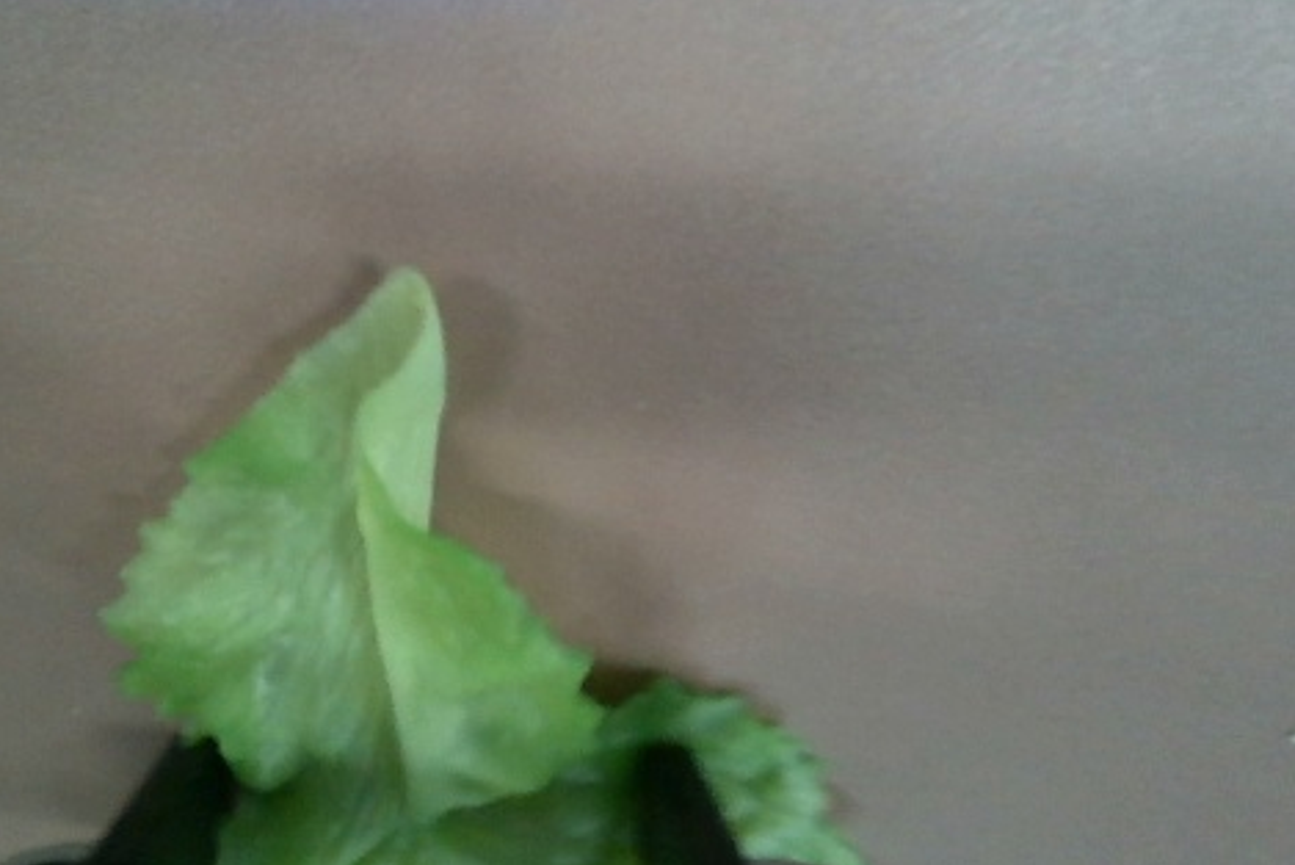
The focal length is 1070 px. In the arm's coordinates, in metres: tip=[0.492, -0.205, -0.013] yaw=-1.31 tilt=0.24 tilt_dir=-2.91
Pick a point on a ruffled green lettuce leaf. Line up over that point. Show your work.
Ruffled green lettuce leaf: at (410, 800)
Spot straight below the gripper: (441, 788)
Offset right in the picture ≈ -0.002 m
Offset up in the picture ≈ 0.020 m
Picture right, in the arm's axes = (cos(yaw), sin(yaw)) = (cos(-1.31), sin(-1.31)) = (0.258, -0.966)
Picture up, in the arm's axes = (-sin(yaw), cos(yaw)) = (0.966, 0.258)
Move = offset right · picture right + offset up · picture up = -0.002 · (0.258, -0.966) + 0.020 · (0.966, 0.258) = (0.019, 0.007) m
Goal = tip + move = (0.492, -0.205) + (0.019, 0.007) = (0.511, -0.198) m
Length of the move = √(0.019² + 0.007²) = 0.02025 m
Lined up already (within 0.02 m)? 0.02025 ≥ 0.02, so no
